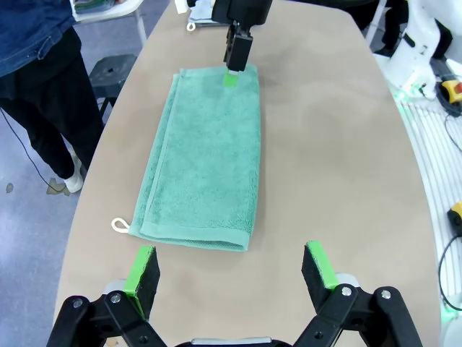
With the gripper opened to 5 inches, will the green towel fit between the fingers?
No.
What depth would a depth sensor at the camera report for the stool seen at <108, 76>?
About 47.8 inches.
